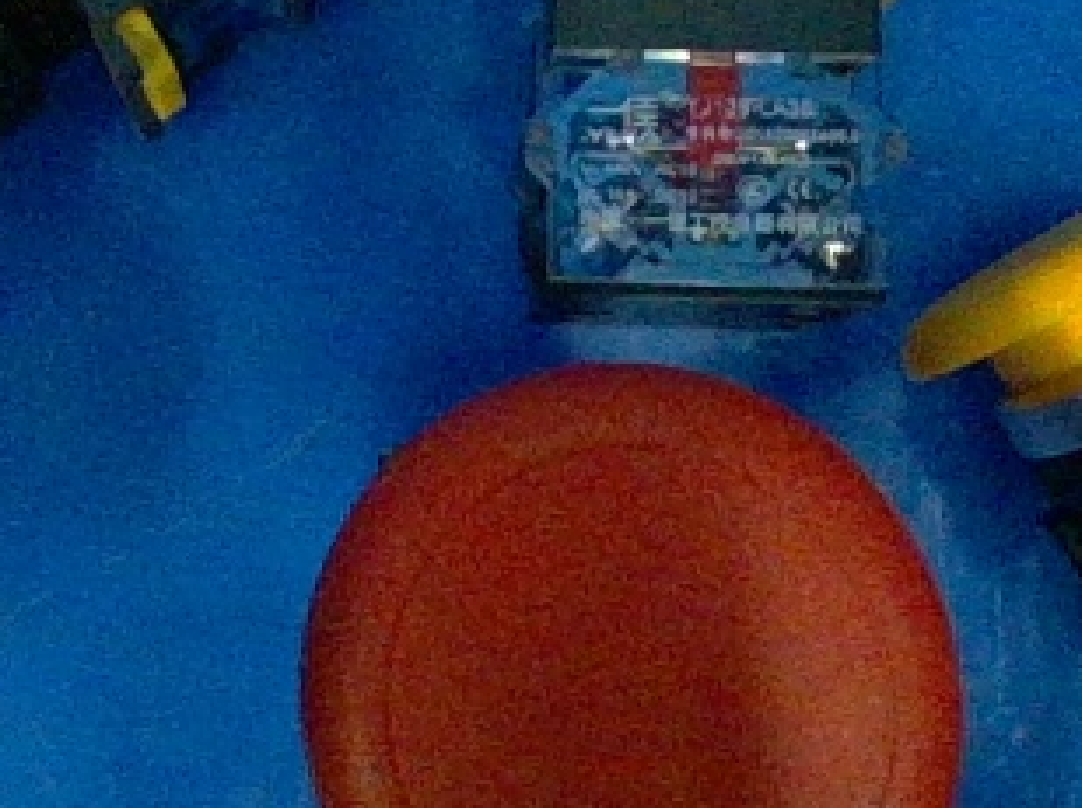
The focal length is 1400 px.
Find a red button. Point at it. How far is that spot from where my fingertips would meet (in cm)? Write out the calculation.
Where the fingertips would meet: pixel (498, 542), depth ≈ 10.2 cm
Red button: pixel (632, 687), depth ≈ 7.8 cm
Forward = object depth − fingertip depth = 7.8 − 10.2 = -2.4 cm
Right of the fingertips ≈ 0.5 cm
Down from the fingertips ≈ 0.3 cm
Straight-line distance = √(forward² + right² + down²) = √((-2.4)² + 0.5² + 0.3²) = 2.5 cm
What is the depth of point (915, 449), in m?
0.15
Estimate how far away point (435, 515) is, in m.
0.08
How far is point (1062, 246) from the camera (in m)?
0.13
